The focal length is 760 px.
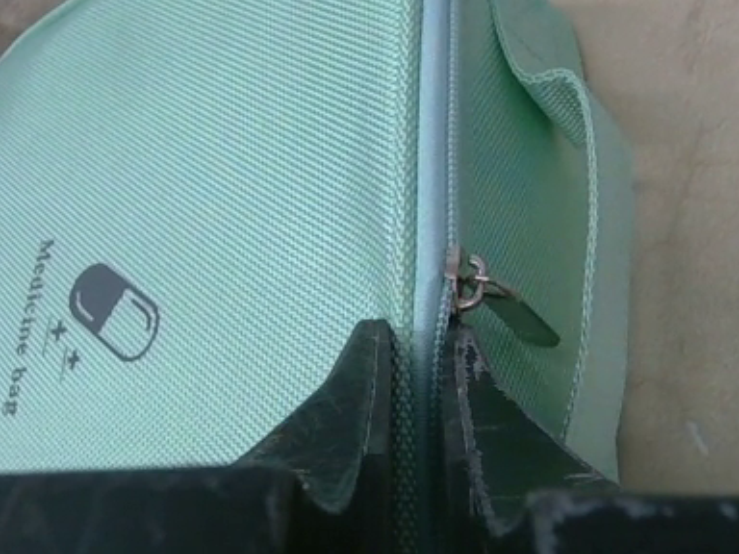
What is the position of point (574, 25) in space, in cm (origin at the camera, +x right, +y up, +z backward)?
(6.8, 8.3, -24.3)

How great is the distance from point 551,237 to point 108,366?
0.112 meters

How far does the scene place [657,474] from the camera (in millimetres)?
189

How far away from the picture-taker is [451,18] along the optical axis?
0.514 ft

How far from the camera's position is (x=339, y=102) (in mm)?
161

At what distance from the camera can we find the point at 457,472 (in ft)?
0.258

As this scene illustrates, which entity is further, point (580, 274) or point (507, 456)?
point (580, 274)

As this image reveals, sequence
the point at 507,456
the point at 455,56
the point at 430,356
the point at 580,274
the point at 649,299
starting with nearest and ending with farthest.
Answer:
1. the point at 507,456
2. the point at 430,356
3. the point at 455,56
4. the point at 580,274
5. the point at 649,299

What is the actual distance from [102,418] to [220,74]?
0.089 metres

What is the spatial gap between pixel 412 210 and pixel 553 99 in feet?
0.172

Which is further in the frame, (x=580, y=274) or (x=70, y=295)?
(x=70, y=295)

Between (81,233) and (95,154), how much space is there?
0.024 meters

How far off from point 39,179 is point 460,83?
5.70 inches

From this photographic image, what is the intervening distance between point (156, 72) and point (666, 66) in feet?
0.483

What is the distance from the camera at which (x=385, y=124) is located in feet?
0.495

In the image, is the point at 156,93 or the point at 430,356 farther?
the point at 156,93

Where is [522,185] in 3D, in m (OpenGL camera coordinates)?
(0.034, 0.020, -0.165)

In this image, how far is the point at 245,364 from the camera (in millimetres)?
163

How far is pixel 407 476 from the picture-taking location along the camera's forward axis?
120 millimetres

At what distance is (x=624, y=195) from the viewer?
0.615 ft

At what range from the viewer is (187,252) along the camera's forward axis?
18.4 centimetres

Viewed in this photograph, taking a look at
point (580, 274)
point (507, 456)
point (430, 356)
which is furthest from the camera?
point (580, 274)

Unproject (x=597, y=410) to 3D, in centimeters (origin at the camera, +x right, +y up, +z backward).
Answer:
(5.2, -3.0, -17.0)
